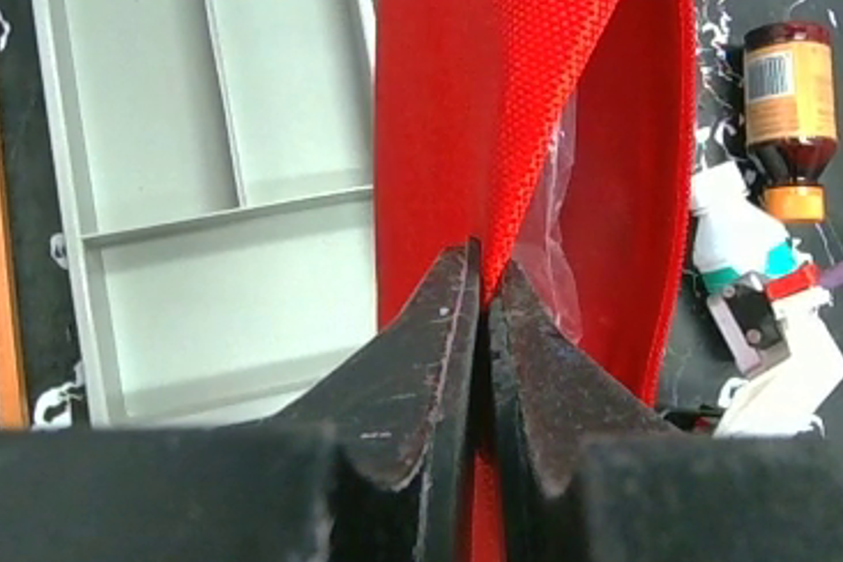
In the real world, how wide is the bottle at pixel (791, 56)? [mm] A rough figure will do.

42mm

How long is the bottle at pixel (791, 56) in reality? [mm] A rough figure will do.

100mm

